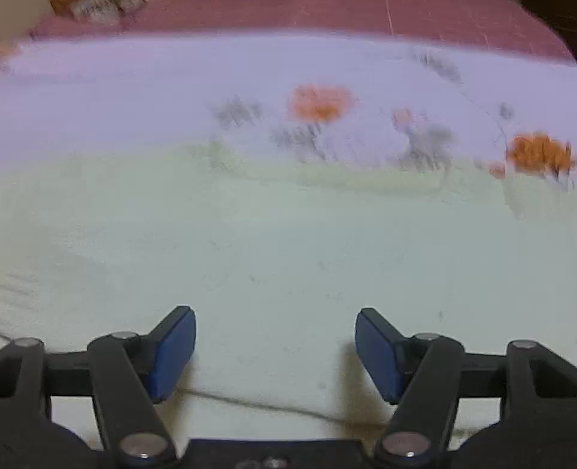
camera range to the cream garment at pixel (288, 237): 9.3 in.
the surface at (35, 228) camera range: 9.6 in.
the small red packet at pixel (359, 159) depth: No small red packet in this image.
